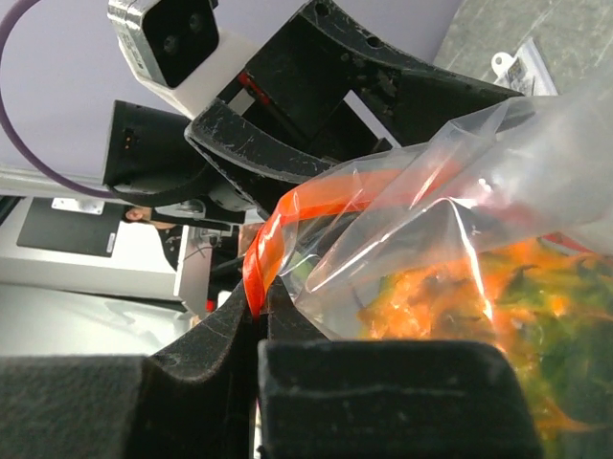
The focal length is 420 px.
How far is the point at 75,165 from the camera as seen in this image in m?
0.75

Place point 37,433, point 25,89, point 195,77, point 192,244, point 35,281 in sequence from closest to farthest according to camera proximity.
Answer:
point 37,433 < point 195,77 < point 25,89 < point 192,244 < point 35,281

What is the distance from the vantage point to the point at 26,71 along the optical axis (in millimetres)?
612

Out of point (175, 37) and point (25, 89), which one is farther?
point (25, 89)

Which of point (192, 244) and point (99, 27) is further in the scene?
point (192, 244)

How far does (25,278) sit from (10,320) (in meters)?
0.33

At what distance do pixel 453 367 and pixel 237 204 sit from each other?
10.97 inches

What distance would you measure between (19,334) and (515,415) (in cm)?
356.2

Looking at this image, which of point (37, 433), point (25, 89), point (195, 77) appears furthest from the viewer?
point (25, 89)

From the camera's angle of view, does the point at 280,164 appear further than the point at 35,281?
No

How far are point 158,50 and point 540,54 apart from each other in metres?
0.41

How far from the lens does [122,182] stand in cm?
25.2

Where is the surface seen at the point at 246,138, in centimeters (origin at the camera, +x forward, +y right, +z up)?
(18.2, -2.7, 4.0)

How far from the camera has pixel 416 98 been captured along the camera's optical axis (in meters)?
0.20

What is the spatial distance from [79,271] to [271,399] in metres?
3.46

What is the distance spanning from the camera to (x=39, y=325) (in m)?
2.91

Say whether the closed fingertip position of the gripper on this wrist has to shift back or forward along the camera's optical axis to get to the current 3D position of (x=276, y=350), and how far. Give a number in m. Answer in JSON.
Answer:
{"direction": "back", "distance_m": 0.113}

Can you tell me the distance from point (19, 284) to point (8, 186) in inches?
114.06

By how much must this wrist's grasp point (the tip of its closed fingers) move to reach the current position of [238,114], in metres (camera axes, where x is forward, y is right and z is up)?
(0.053, -0.018, 0.074)

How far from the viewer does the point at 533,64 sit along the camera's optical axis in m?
0.45

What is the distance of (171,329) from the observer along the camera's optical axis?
10.516ft

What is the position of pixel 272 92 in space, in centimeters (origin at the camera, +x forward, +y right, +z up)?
(20.5, -1.7, 6.8)

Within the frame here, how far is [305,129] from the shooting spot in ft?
0.69

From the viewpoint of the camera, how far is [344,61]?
0.21 metres

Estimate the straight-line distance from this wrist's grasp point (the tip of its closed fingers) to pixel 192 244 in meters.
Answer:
0.91

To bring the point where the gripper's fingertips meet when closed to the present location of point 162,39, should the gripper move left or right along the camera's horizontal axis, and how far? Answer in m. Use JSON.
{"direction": "left", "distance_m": 0.049}

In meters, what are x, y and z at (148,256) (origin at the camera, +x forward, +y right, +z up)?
(3.115, -1.212, -0.209)
